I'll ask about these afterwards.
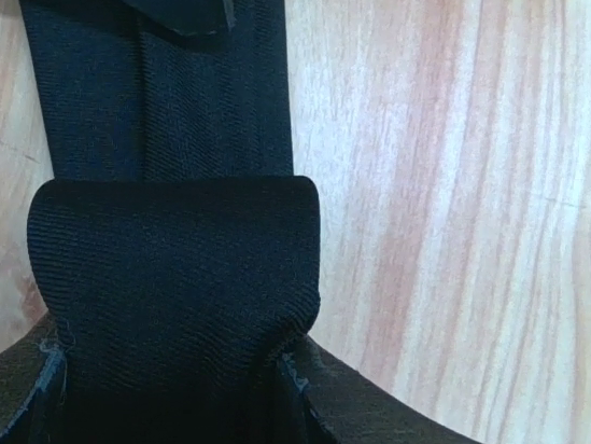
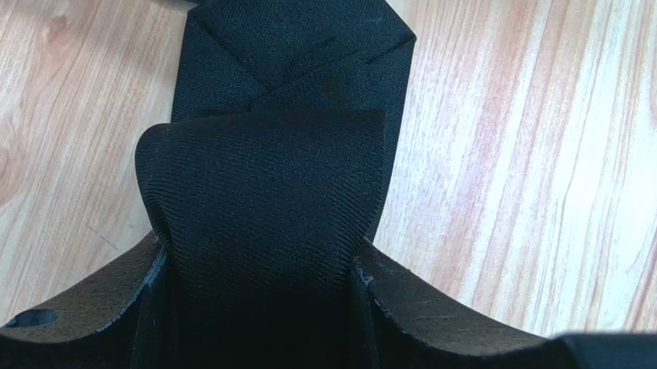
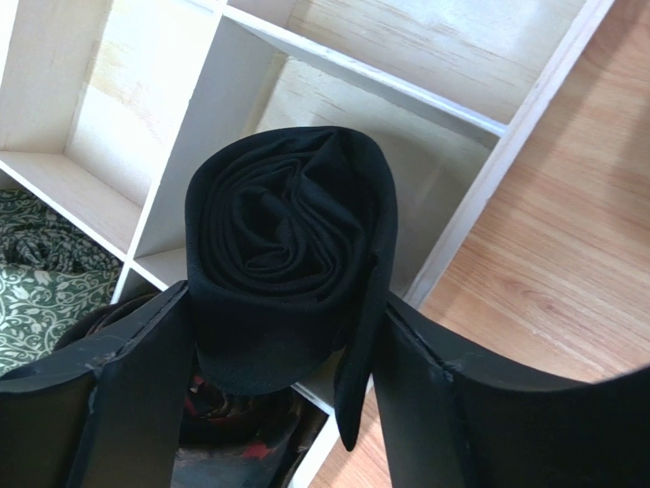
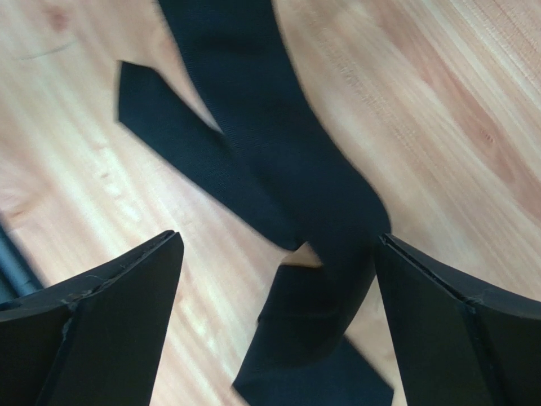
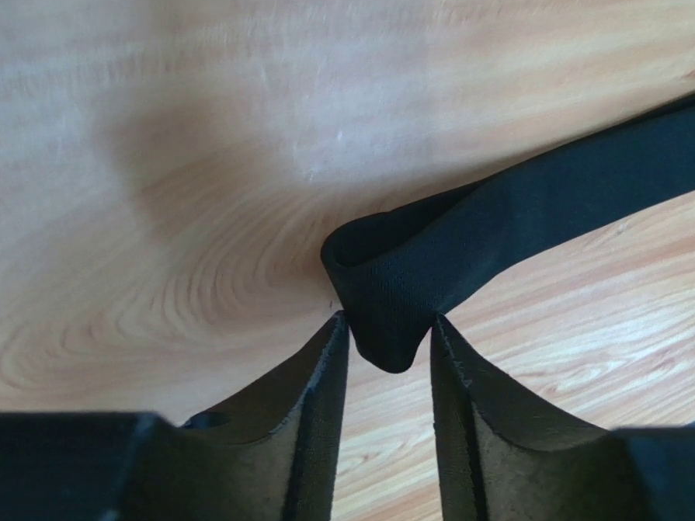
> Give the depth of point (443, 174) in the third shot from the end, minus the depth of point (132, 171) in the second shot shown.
2.8 cm
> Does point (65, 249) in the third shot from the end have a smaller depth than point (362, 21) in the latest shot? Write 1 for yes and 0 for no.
0
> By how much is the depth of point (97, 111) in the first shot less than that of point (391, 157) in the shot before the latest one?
3.8 cm
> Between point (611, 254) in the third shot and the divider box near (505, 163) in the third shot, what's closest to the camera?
The divider box near (505, 163) in the third shot
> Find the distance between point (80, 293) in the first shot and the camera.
About 11.6 cm
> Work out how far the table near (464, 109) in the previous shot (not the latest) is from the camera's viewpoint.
About 18.1 cm
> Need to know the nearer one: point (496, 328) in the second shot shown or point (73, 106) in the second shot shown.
Point (496, 328) in the second shot shown
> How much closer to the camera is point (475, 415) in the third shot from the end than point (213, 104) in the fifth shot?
6.0 cm
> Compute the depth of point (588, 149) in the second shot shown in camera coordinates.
About 17.2 cm
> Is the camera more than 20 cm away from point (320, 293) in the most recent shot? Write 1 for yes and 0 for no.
0
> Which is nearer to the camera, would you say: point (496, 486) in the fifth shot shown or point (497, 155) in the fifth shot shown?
Point (496, 486) in the fifth shot shown
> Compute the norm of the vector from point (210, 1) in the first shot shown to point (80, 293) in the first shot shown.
About 6.8 cm
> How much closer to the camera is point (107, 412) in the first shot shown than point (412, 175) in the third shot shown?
7.1 cm
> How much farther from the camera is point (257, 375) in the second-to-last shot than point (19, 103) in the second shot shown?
5.0 cm
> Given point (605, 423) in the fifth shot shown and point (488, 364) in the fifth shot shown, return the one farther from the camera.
Point (605, 423) in the fifth shot shown
